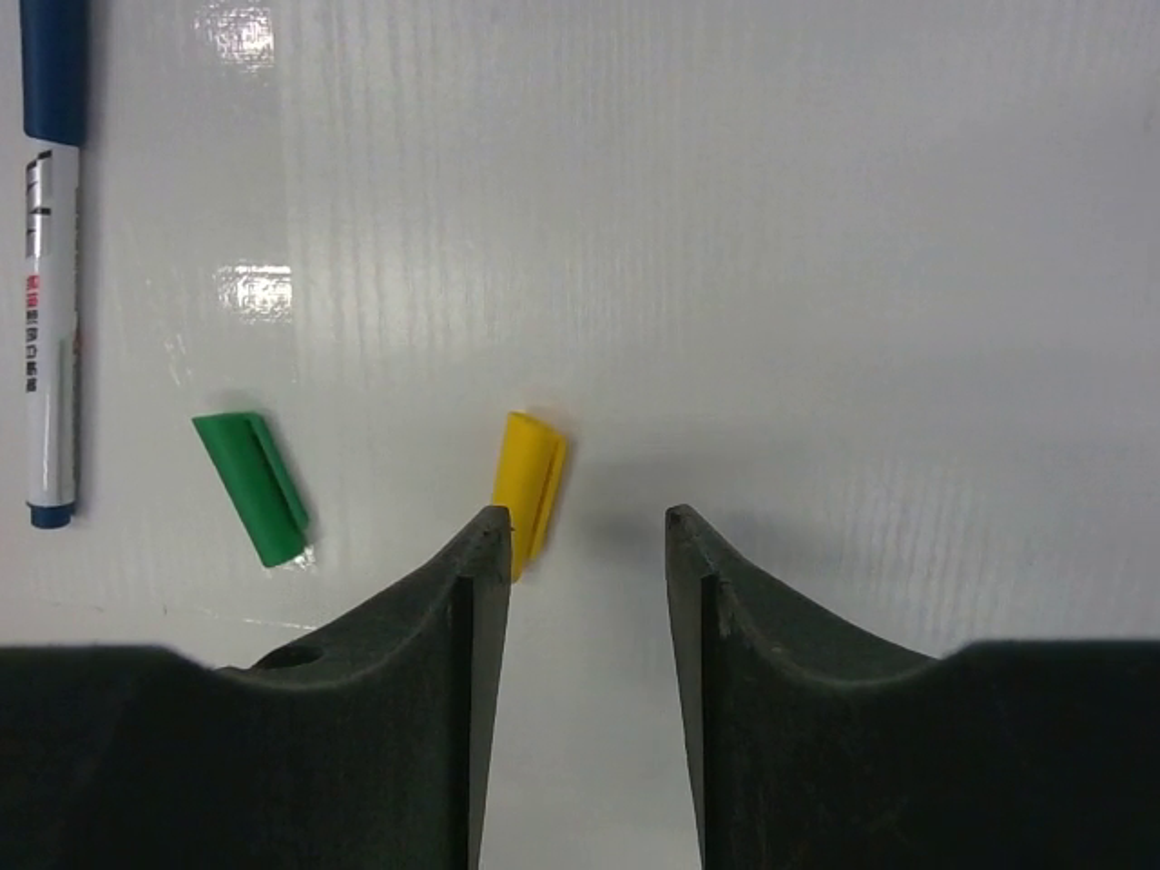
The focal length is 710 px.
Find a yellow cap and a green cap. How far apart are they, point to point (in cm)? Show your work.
Yellow cap: pixel (530, 479), depth: about 16.4 cm
Green cap: pixel (256, 486), depth: about 17.5 cm
Difference in the image plane: about 6.9 cm
Depth difference = 17.5 - 16.4 = 1.1 cm
Distance = sqrt(difference in the image plane^2 + depth difference^2) = sqrt(6.9^2 + 1.1^2) = 7.0 cm
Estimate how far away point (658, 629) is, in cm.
17.6
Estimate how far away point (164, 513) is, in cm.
19.1
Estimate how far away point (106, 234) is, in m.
0.174
